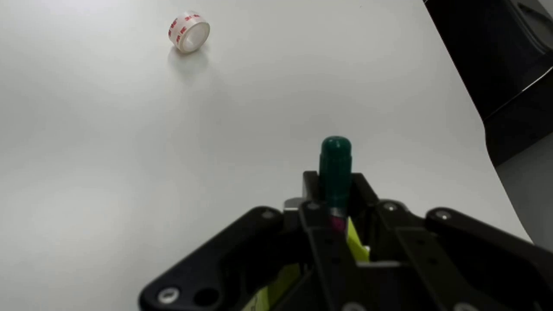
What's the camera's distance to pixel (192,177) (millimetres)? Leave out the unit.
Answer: 297
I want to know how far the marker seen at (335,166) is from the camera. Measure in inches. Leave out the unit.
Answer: 6.2
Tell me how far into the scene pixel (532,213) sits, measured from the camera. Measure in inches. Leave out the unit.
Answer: 26.3
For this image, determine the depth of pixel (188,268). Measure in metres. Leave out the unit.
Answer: 0.092
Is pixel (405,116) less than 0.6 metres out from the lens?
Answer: Yep
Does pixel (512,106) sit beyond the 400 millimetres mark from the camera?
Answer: Yep
